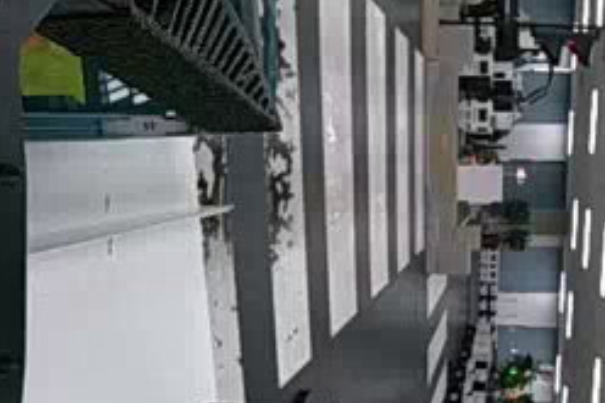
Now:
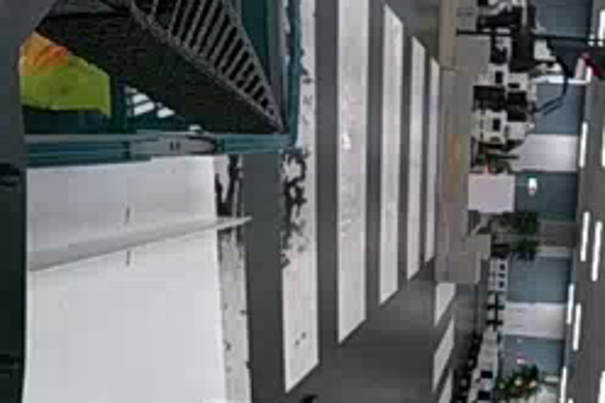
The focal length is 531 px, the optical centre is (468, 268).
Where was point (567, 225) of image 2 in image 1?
[557, 214]
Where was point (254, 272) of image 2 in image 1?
[243, 266]
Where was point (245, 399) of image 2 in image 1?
[239, 396]
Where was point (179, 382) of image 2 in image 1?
[167, 371]
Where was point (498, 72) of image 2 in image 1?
[483, 61]
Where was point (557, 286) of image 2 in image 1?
[548, 275]
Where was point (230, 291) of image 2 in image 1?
[220, 288]
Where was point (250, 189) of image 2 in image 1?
[235, 185]
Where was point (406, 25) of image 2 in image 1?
[388, 16]
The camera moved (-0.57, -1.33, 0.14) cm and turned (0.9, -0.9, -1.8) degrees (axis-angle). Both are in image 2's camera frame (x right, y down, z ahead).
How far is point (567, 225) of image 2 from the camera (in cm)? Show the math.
Match in image 1: (557, 214)
Lens distortion: small
Without the rotation = (557, 214) rotated by (-0.9, 0.9, 1.8) degrees = (567, 225)
Parallax in x = 567 - 567 = 0 px, too small to triangulate
Depth by eye ~ 1319.5 cm
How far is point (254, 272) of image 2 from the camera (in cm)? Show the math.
Match in image 1: (243, 266)
Lens distortion: small
Without the rotation = (243, 266) rotated by (-0.9, 0.9, 1.8) degrees = (253, 267)
Parallax in y = 267 - 272 = -5 px, too small to triangulate
Depth by eye ~ 218.9 cm
